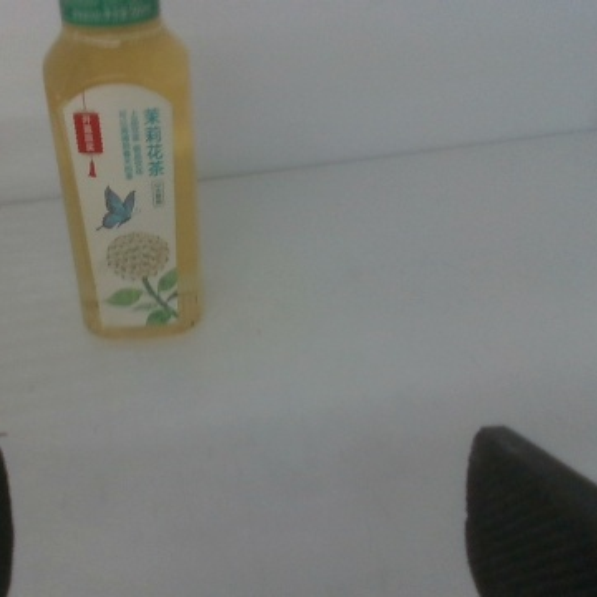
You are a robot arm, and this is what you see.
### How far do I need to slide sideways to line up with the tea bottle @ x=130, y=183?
3.7 centimeters to the left

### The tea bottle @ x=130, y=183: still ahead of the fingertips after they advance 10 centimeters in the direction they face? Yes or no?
yes

